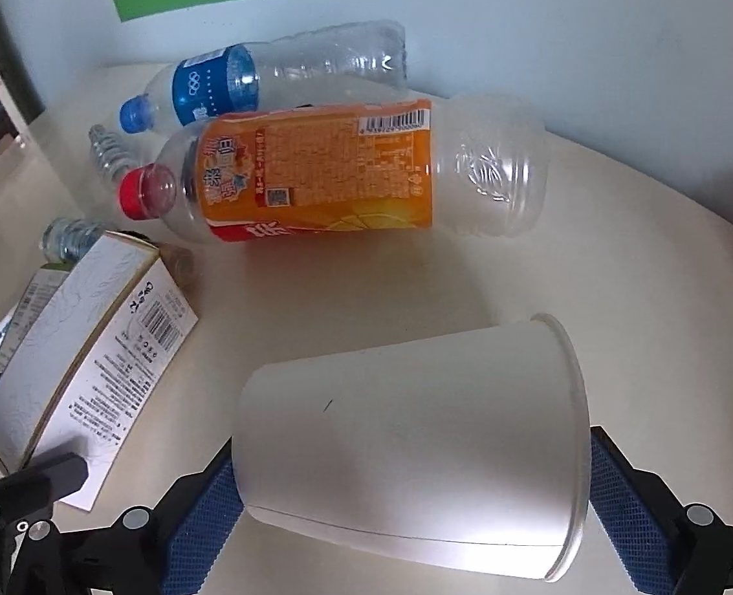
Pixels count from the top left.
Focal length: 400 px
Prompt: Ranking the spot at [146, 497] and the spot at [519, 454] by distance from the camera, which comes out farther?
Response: spot at [146, 497]

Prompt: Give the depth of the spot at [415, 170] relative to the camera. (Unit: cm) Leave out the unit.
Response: 14.2

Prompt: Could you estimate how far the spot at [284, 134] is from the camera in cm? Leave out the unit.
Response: 14.9

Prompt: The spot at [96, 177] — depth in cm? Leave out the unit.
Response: 28.5

